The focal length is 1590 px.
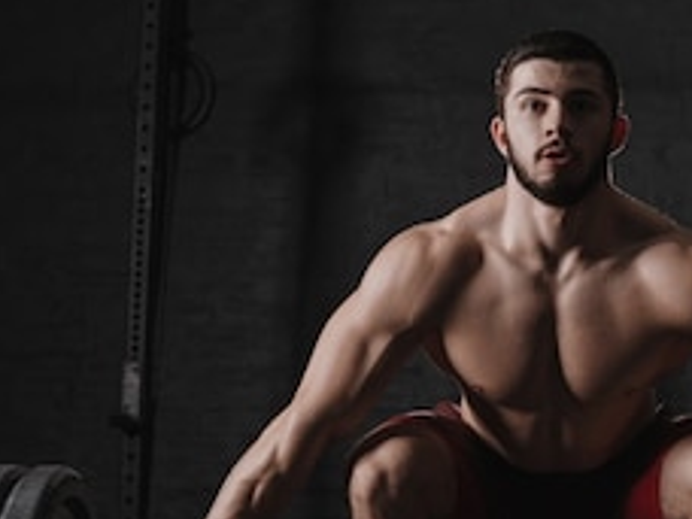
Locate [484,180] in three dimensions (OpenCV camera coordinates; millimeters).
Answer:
(373, -214, 4300)

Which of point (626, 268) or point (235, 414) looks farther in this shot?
point (235, 414)

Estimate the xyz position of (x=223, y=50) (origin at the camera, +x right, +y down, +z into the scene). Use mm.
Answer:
(-334, -578, 4476)

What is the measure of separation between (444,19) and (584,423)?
2.32 metres

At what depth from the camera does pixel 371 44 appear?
174 inches

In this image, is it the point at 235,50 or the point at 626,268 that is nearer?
the point at 626,268

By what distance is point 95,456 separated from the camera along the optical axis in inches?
171

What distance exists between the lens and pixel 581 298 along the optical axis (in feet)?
7.19

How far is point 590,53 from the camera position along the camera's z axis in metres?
2.13

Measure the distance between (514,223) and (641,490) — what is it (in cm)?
43

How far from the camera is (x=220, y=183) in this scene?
442cm

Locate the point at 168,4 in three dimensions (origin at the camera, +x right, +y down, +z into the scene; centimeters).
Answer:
(-39, -58, 367)

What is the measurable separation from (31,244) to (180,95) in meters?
0.90

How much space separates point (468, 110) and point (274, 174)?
56cm

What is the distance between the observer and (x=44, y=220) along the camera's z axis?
4.46 metres

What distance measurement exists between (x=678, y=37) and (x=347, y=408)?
2433 millimetres

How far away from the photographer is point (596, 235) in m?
2.21

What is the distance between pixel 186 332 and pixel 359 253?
507 mm

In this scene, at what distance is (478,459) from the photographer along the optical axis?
231cm

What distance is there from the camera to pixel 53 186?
4465 mm
